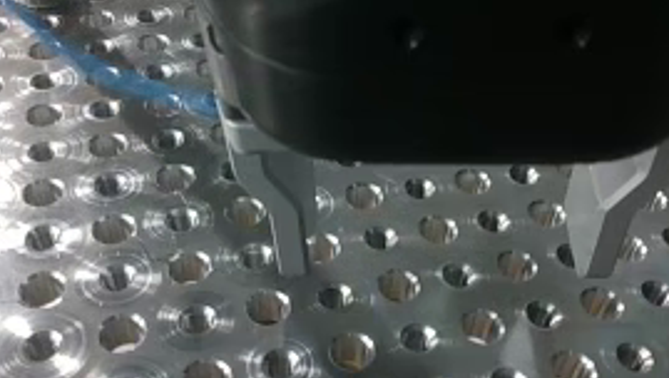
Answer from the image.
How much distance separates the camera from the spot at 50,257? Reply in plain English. The spot at 50,257 sits 164 mm from the camera.
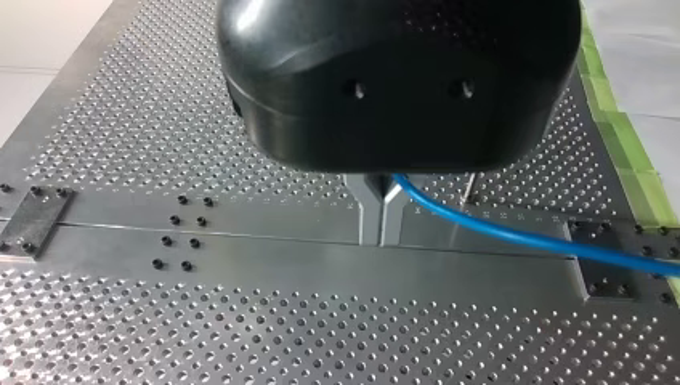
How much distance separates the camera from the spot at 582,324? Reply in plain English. The spot at 582,324 sits 484 mm from the camera.
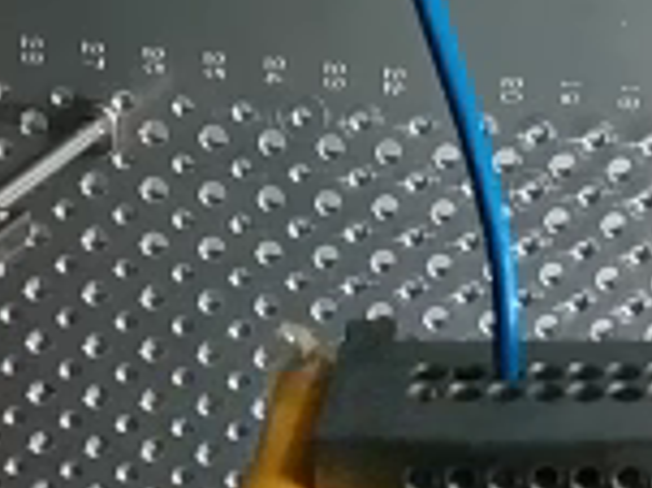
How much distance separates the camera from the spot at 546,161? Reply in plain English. The spot at 546,161 sits 440 mm from the camera.
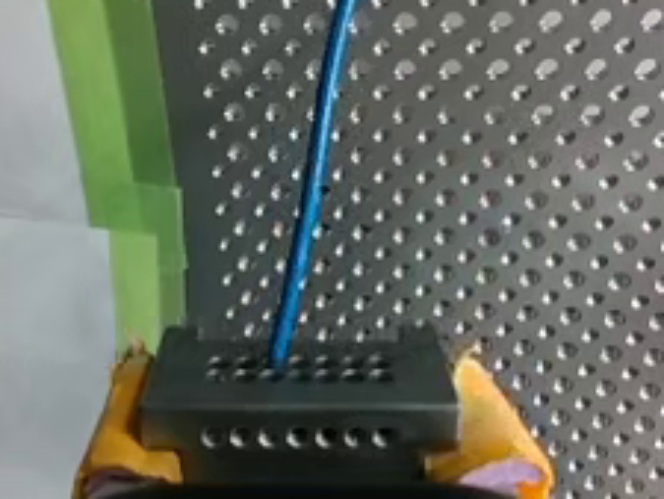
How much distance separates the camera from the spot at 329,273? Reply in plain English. The spot at 329,273 sits 447 mm from the camera.
